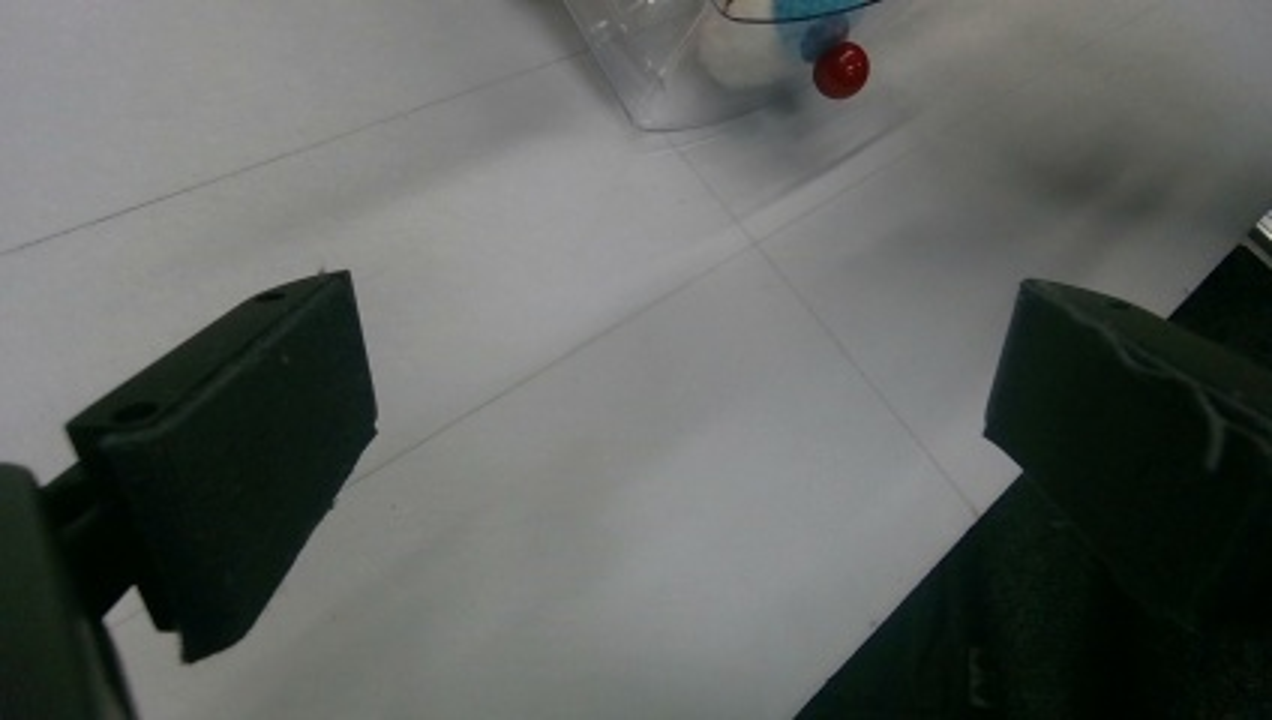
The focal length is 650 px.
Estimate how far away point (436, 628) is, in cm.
14.4
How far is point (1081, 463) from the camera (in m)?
0.078
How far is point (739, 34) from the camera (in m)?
0.200
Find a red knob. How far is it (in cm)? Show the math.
Pixel: (841, 70)
Opposite edges: (814, 70), (868, 70)
Apparent span = 868 - 814 = 54 px
Real span ~ 1.7 cm
Distance from the camera = focal length * real span / apparent span = 650 * 1.7 / 54 = 20.5 cm
